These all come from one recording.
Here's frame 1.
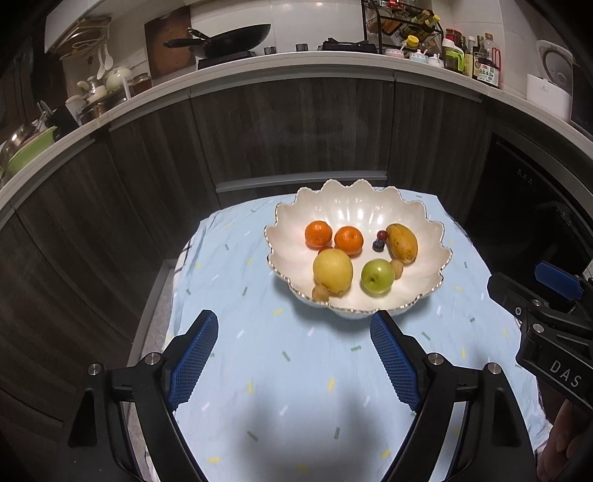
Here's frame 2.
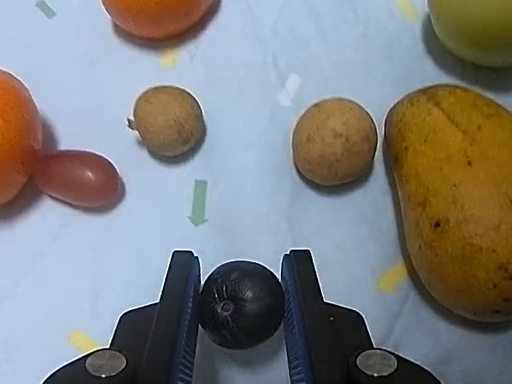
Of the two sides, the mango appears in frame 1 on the right.
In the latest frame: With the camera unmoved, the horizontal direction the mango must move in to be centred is left.
